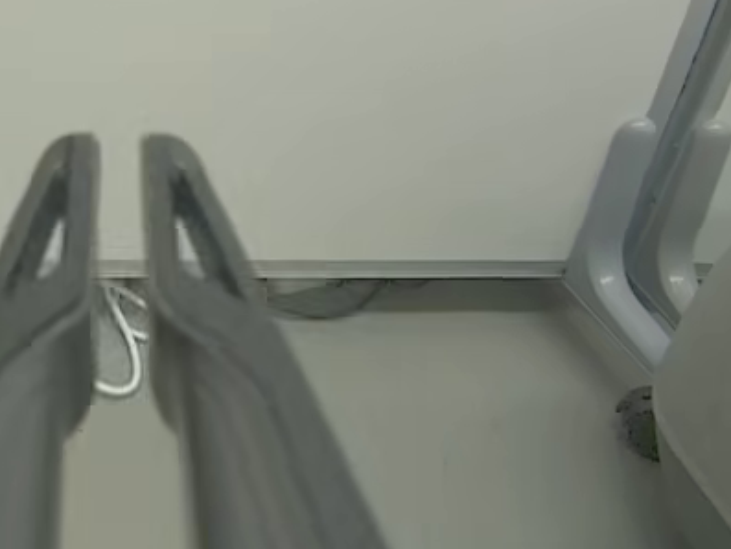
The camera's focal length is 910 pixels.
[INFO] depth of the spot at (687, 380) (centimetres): 72
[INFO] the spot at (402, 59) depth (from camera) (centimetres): 78
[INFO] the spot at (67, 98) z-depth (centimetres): 70
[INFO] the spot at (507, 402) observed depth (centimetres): 91
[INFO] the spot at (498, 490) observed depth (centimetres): 82
